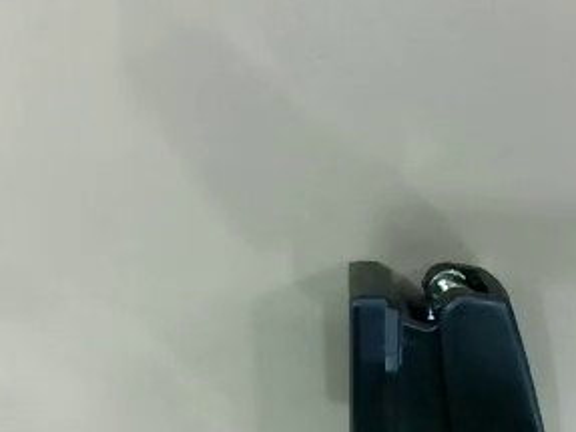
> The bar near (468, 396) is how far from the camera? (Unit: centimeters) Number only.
13.2
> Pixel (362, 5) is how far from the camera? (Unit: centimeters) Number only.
15.5
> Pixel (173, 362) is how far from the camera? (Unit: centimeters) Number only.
18.0
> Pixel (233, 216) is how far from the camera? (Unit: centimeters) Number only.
17.0
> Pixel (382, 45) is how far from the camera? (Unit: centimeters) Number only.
15.6
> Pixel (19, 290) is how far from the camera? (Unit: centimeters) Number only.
18.6
